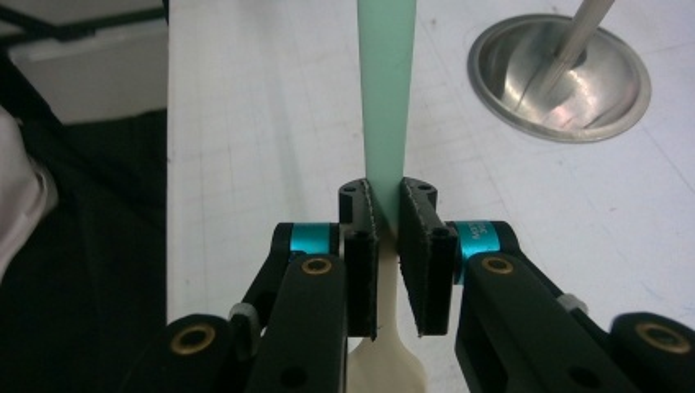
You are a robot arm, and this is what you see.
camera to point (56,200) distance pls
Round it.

13 in

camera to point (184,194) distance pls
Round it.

11 in

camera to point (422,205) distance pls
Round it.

3 in

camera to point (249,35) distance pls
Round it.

14 in

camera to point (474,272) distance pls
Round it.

3 in

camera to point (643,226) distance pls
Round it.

9 in

